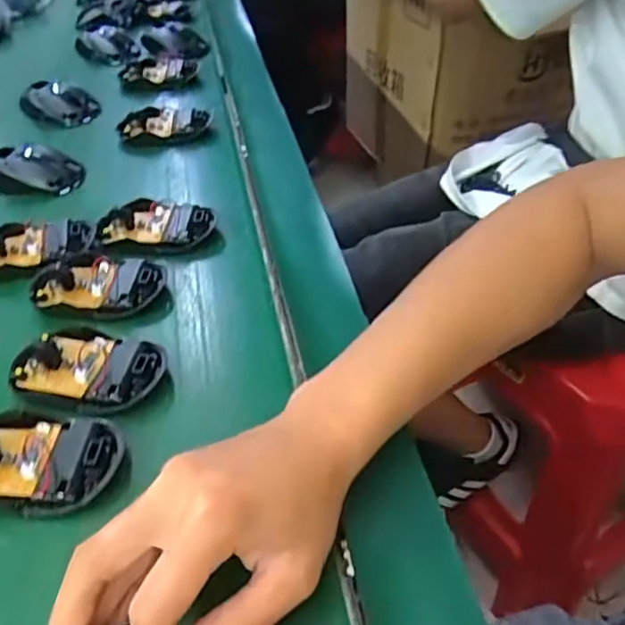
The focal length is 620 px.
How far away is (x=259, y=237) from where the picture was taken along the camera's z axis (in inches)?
19.65

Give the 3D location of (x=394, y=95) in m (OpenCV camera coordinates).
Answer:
(0.154, -0.408, 1.175)

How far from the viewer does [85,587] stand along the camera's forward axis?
9.85 inches

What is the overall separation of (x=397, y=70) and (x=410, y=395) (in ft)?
3.046

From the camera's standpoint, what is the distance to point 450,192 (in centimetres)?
77.1

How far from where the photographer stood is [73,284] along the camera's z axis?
451mm

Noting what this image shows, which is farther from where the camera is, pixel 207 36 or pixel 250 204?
pixel 207 36

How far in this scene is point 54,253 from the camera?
47.1 cm

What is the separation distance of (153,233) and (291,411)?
0.799ft

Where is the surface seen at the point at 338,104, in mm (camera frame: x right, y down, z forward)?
(80, -631, 1885)

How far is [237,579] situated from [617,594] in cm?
96.2

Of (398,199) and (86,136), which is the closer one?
(86,136)

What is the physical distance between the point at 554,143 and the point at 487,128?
14.88 inches

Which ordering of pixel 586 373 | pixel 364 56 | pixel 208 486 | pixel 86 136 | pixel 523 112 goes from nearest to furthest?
1. pixel 208 486
2. pixel 86 136
3. pixel 586 373
4. pixel 523 112
5. pixel 364 56

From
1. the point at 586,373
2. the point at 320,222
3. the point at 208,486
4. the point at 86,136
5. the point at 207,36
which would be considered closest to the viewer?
the point at 208,486

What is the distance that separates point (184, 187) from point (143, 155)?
0.066 m

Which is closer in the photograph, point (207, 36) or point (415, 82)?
point (207, 36)

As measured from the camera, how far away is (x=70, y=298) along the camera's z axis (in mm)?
442

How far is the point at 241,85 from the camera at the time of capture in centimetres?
71.9

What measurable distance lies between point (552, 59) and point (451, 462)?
2.195 ft

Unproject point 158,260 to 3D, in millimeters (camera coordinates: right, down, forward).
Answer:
(-118, -40, 478)

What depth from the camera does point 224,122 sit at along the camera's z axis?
0.648 metres

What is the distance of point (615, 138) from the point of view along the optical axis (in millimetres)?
649
